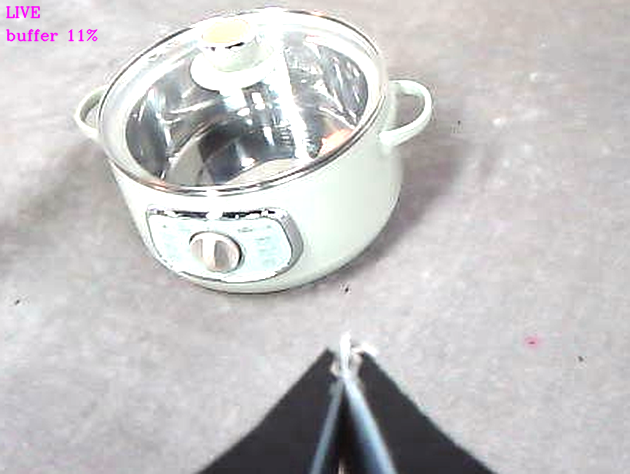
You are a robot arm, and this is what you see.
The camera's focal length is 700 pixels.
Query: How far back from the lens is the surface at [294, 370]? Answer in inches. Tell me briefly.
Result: 21.7 inches or so.
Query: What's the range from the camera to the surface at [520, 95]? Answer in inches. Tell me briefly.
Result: 28.7 inches.
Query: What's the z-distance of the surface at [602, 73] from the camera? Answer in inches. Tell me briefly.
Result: Approximately 28.8 inches.
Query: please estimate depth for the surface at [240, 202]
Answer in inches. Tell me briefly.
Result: It's roughly 20.0 inches from the lens.
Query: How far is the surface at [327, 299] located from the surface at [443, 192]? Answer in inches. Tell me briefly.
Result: Close to 6.2 inches.
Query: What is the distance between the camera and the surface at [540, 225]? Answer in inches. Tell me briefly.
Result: I'd estimate 23.9 inches.
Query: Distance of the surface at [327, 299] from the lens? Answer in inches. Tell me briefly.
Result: I'd say 23.4 inches.
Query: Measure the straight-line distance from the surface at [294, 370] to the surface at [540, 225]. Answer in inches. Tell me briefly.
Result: About 9.9 inches.
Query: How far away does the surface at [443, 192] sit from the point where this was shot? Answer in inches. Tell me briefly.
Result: Close to 25.7 inches.
